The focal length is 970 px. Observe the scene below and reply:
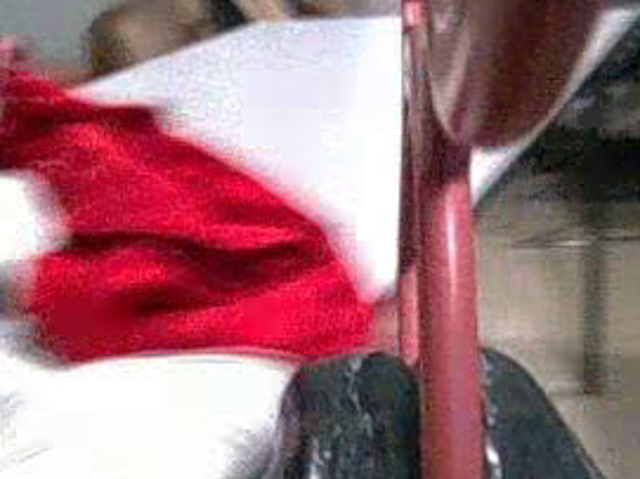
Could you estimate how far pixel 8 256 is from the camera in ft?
1.425

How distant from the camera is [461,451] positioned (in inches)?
2.61

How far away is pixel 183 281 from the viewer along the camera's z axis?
415mm

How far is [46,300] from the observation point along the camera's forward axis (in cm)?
40.4

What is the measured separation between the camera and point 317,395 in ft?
0.250

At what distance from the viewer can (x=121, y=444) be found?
1.071 feet

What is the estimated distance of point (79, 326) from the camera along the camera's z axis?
0.393 meters

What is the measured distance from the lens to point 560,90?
65 mm

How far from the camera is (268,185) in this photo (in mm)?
502

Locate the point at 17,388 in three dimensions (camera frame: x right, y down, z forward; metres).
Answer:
(-0.118, 0.058, 0.371)

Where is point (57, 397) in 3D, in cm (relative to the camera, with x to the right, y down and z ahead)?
(-9.8, 5.9, 35.4)
